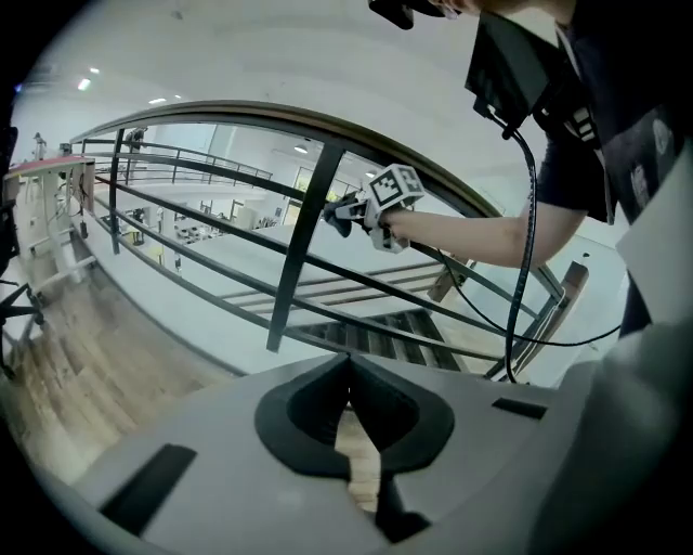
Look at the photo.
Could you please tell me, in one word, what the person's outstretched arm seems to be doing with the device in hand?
Reaching
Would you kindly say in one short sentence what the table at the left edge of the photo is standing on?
The table is standing on the wood-look floor.
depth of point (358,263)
2.00 m.
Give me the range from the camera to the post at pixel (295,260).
0.46 m.
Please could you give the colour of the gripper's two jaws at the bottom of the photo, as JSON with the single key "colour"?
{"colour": "black"}
